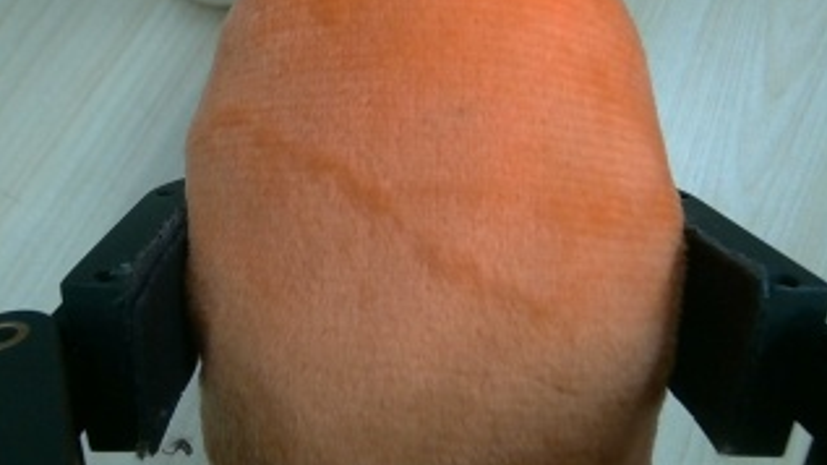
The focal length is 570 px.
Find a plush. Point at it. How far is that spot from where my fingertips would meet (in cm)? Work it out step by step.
Where the fingertips would meet: at (411, 213), depth: about 11.4 cm
Plush: at (436, 207), depth: about 6.4 cm
Forward = object depth - fingertip depth = 6.4 - 11.4 = -5.0 cm
Right of the fingertips: about -0.1 cm
Down from the fingertips: about -0.4 cm
Total distance = sqrt(forward^2 + right^2 + down^2) = sqrt((-5.0)^2 + (-0.1)^2 + (-0.4)^2) = 5.0 cm
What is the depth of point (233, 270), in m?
0.07
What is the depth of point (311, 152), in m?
0.07
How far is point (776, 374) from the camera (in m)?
0.07
